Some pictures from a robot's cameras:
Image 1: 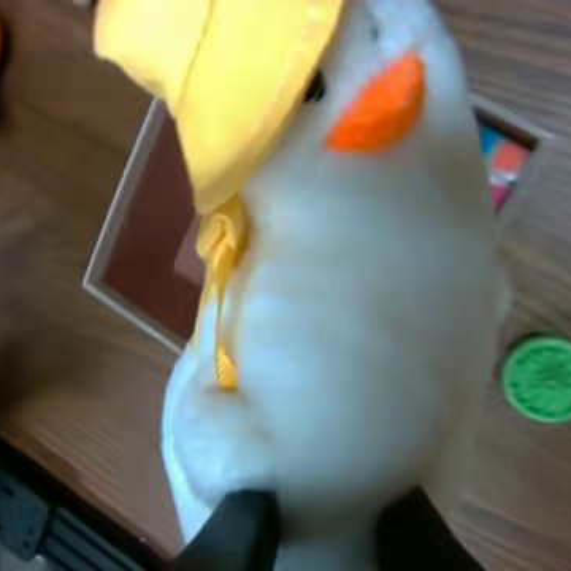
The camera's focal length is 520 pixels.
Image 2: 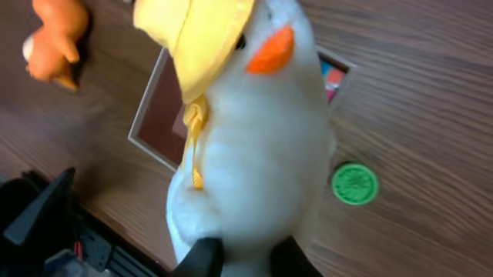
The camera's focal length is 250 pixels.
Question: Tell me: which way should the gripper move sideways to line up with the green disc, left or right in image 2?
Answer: right

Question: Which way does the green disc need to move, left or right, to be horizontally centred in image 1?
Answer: left

